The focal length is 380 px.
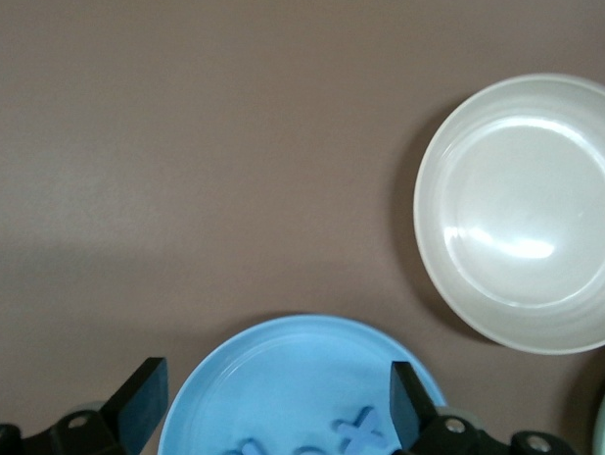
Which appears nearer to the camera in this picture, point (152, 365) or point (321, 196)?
point (152, 365)

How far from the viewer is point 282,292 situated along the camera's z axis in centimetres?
28.0

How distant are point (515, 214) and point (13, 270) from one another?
0.38 meters

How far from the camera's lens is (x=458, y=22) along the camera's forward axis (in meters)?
0.31

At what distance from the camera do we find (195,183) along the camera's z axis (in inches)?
11.17

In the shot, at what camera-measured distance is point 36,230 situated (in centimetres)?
27.5

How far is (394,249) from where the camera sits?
287 mm

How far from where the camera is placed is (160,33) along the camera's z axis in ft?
0.96

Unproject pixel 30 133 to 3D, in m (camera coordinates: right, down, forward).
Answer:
(-0.202, -0.069, 0.281)

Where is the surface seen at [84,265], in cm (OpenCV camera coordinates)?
(-15.9, 2.8, 27.5)

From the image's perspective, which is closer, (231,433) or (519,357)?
(231,433)

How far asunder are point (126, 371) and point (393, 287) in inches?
8.01

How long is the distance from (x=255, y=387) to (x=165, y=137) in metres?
0.20

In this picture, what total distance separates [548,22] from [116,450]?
39.7cm

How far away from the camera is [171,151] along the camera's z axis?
0.28 m

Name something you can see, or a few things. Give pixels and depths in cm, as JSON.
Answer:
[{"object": "round matte blue plate", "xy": [282, 364], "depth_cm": 26.6}]

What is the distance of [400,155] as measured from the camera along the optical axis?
294 millimetres

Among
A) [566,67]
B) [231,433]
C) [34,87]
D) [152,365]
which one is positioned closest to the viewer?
[152,365]
